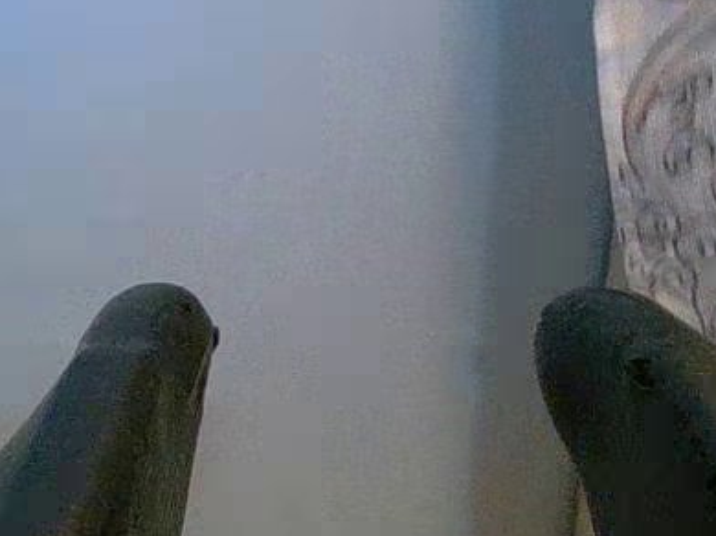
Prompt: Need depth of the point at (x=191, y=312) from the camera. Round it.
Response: approximately 9 cm

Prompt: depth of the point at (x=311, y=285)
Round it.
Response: approximately 46 cm

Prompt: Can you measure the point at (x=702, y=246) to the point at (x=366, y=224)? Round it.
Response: approximately 19 cm

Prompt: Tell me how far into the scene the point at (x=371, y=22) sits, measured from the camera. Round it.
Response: approximately 40 cm

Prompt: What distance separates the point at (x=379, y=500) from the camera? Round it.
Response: approximately 55 cm

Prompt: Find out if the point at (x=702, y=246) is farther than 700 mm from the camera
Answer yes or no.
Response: no

